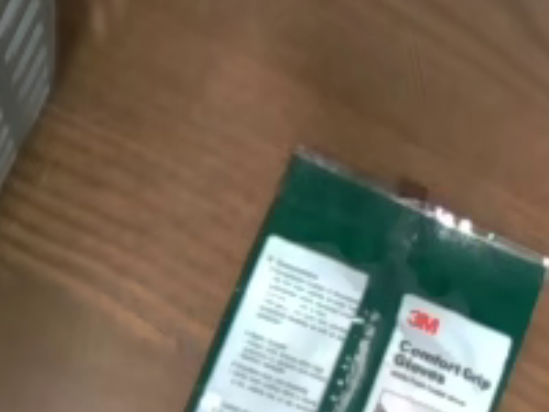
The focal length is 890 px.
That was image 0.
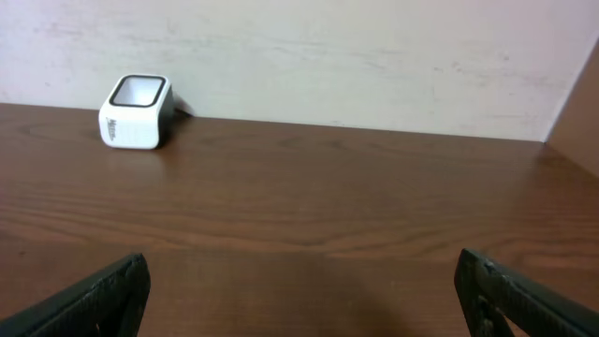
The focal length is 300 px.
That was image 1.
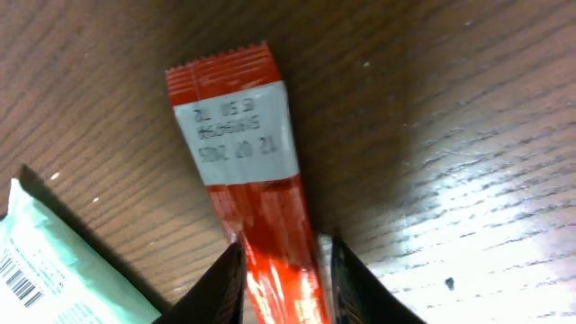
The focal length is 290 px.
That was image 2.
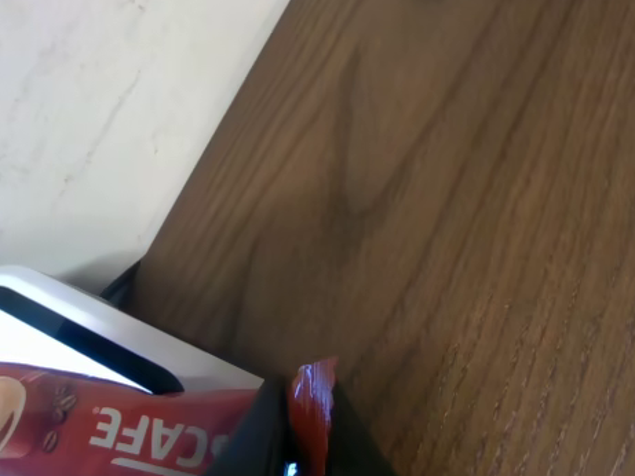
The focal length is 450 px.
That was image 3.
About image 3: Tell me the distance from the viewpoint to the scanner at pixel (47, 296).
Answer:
12.2 cm
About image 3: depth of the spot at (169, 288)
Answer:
21.5 cm
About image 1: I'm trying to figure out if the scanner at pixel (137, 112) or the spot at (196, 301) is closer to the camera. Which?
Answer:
the spot at (196, 301)
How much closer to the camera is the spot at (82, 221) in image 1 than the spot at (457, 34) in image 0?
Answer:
13.3 cm
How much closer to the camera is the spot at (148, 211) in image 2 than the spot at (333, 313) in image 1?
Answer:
15.5 cm
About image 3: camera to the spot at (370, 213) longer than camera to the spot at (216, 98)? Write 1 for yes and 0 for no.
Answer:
0
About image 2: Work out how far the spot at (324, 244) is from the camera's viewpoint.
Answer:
9.6 cm
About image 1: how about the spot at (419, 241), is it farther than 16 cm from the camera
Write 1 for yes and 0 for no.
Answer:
1
